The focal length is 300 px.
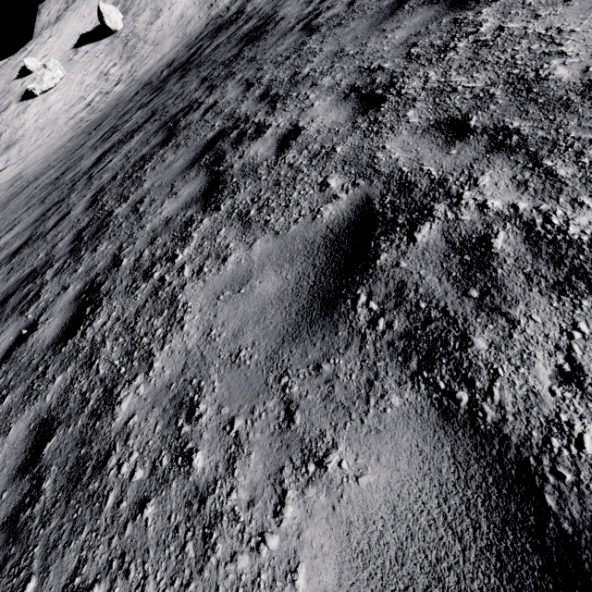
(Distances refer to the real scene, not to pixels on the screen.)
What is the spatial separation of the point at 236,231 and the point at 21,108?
38747 millimetres

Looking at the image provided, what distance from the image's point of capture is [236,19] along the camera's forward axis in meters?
15.8

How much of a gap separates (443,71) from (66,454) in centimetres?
474

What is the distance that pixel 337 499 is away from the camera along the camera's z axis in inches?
49.3

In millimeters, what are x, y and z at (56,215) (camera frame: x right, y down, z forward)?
(-5686, -1925, 7039)

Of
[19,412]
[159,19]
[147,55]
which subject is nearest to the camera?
[19,412]

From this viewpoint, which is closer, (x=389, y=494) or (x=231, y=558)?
(x=389, y=494)

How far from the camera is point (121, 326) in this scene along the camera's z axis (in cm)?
279

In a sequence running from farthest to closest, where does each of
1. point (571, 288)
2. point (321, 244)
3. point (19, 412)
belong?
point (19, 412)
point (321, 244)
point (571, 288)

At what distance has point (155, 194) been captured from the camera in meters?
4.68

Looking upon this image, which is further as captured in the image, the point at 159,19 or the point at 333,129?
the point at 159,19

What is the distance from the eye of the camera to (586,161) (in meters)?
1.72

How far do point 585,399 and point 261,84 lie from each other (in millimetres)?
6921

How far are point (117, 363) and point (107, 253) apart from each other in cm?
225

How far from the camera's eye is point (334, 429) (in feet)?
4.66

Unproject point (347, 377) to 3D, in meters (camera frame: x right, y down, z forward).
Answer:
(0.27, 0.43, 1.55)

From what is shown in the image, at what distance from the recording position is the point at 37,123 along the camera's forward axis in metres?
25.7

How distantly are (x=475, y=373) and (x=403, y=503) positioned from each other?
62 cm

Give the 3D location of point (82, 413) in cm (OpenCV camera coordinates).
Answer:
(-163, 90, 227)

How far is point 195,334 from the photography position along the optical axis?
7.42 feet

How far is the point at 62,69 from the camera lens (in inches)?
1100

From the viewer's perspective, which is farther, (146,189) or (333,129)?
(146,189)

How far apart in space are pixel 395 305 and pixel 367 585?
120 cm
